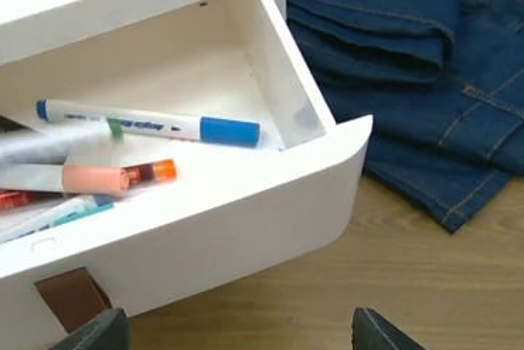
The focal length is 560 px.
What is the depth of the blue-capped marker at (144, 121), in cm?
30.6
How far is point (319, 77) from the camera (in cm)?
48.8
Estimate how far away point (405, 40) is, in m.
0.468
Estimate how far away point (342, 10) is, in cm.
47.3
